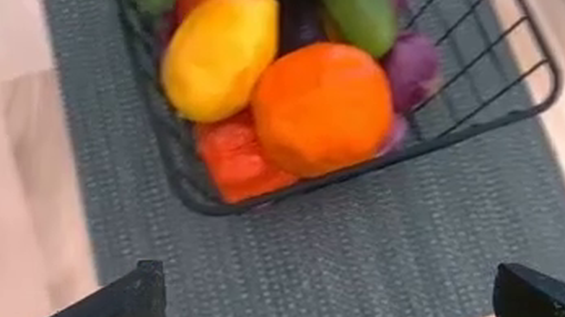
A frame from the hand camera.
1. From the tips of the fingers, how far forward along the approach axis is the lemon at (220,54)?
7.3 inches
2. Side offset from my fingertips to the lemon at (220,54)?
1.8 inches left
